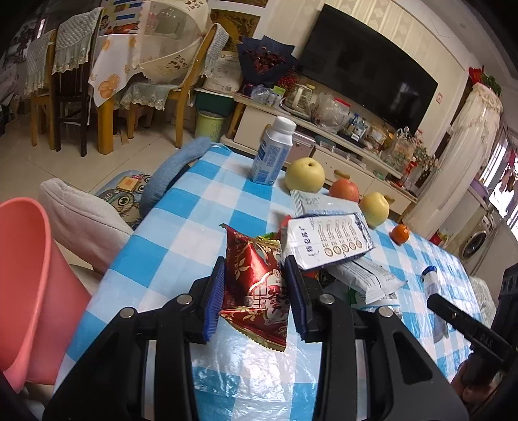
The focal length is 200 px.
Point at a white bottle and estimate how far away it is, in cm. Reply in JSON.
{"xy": [277, 142], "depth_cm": 33.3}
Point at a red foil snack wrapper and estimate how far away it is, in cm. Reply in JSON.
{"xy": [256, 304], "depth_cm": 9.5}
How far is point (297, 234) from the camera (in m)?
0.192
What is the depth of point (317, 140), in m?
1.322
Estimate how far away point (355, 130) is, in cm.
136.0
